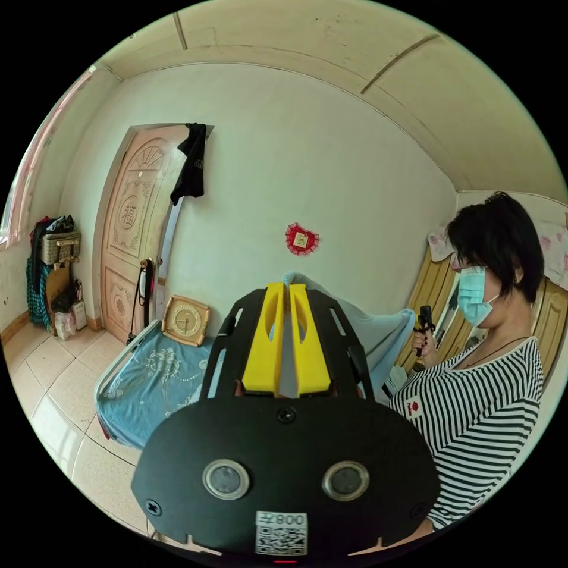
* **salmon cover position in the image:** not in frame
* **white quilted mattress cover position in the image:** white quilted mattress cover not visible
* **the blue patterned cover at pixel column 154, row 385 distance from the surface at column 399, row 194:** 10.7 feet
